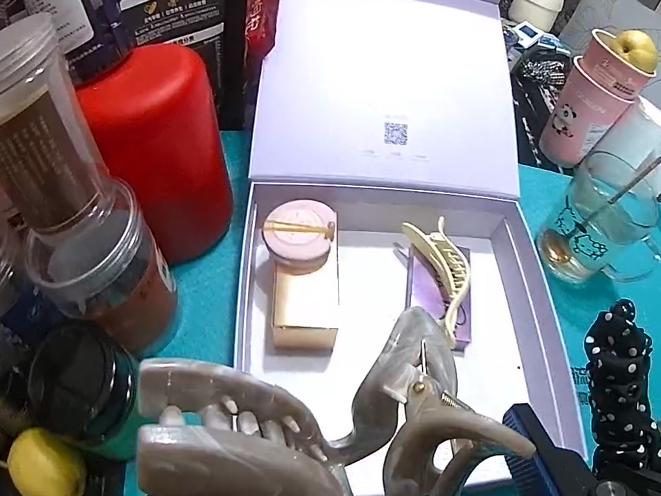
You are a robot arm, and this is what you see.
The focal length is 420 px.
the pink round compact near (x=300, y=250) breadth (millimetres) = 50
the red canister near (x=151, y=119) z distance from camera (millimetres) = 200
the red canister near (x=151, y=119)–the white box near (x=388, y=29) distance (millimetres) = 225
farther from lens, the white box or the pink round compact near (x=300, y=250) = white box
